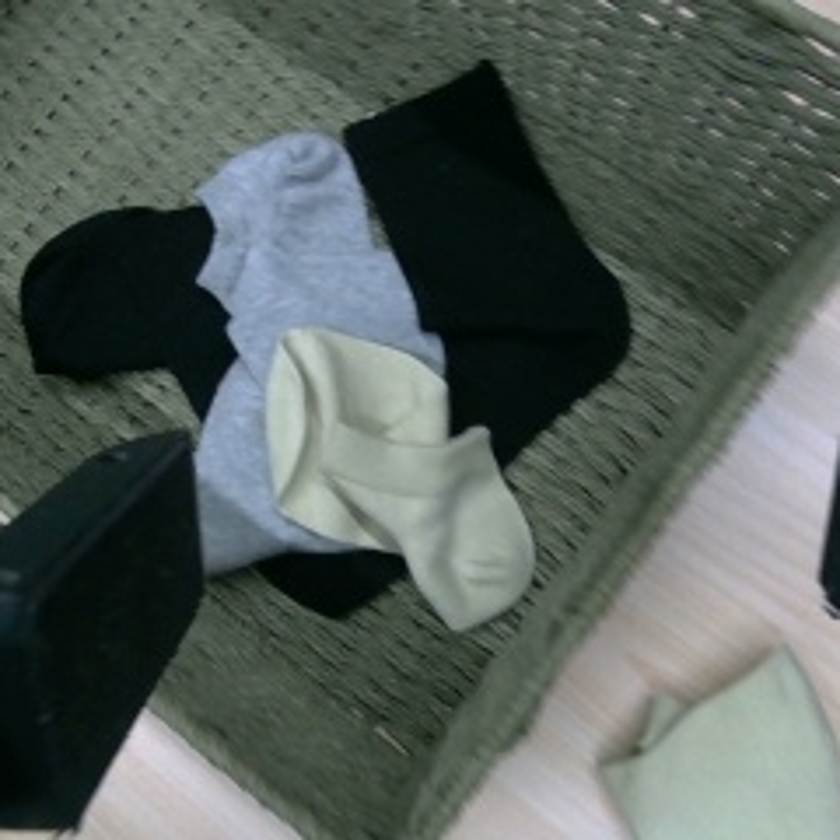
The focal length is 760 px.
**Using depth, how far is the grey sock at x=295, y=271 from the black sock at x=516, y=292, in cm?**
Roughly 9 centimetres.

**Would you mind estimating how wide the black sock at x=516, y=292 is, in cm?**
Roughly 7 centimetres.

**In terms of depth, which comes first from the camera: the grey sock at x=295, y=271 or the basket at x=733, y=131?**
The basket.

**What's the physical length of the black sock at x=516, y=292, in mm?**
Roughly 149 millimetres.

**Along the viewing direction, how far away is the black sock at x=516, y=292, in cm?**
Roughly 31 centimetres.

